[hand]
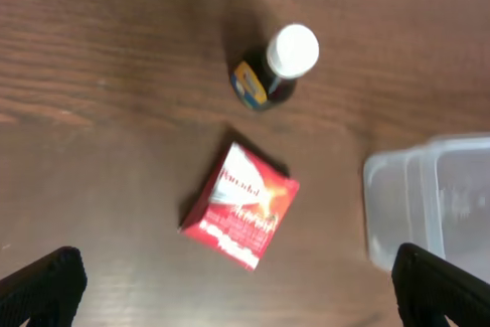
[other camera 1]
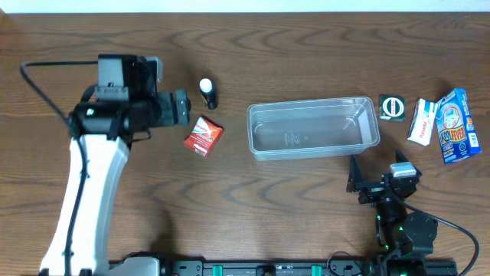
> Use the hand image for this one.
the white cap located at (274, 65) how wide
3.4cm
